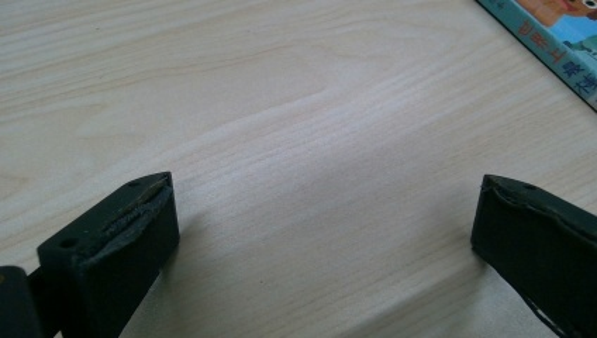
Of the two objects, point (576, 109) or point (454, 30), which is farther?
point (454, 30)

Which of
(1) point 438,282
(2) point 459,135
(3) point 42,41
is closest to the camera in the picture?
(1) point 438,282

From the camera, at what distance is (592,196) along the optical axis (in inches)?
4.07

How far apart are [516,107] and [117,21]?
17.8 centimetres

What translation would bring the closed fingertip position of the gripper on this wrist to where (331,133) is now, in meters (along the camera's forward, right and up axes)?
(0.001, 0.003, 0.021)

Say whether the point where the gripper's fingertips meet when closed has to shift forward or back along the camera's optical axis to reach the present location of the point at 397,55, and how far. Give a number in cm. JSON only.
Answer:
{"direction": "forward", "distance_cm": 1.9}

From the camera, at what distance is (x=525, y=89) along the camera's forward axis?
0.407ft

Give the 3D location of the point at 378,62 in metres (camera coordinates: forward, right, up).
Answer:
(0.131, 0.034, 0.046)

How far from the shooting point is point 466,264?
0.094 metres

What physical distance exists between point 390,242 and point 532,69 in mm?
102

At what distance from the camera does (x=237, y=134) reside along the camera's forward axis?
114mm

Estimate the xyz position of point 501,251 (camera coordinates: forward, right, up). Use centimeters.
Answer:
(7.7, 5.2, -2.1)

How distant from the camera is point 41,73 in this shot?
127 mm

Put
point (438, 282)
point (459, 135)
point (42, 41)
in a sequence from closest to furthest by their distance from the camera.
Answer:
point (438, 282) → point (459, 135) → point (42, 41)

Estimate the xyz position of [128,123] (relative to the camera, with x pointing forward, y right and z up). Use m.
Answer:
(0.116, -0.065, 0.018)

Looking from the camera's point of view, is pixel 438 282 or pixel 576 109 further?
pixel 576 109

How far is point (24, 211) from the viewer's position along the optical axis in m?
0.100

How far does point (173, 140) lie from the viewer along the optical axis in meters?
0.113

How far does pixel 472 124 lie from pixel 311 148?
0.205 feet

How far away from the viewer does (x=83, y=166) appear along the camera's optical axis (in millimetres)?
108

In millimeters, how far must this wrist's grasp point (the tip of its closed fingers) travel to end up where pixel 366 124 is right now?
30

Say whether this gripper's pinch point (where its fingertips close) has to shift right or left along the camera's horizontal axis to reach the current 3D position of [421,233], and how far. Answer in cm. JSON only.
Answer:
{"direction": "right", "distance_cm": 3.0}

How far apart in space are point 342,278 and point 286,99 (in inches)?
2.75

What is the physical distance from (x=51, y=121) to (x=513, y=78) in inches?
7.32

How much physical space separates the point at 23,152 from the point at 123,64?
50 mm

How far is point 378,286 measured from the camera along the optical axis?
0.091 metres
